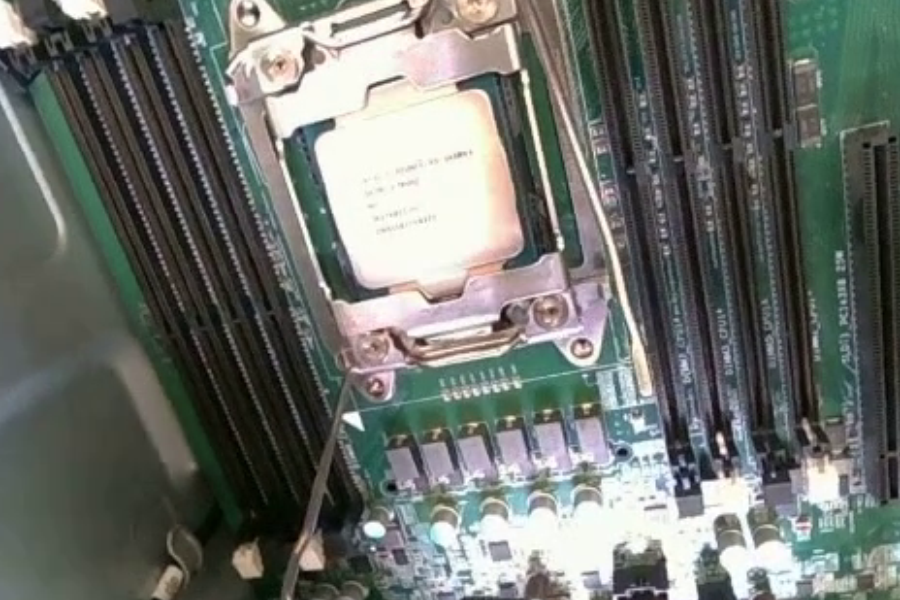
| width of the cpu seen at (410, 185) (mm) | 44 |
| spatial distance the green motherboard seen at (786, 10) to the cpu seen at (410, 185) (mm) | 86 |
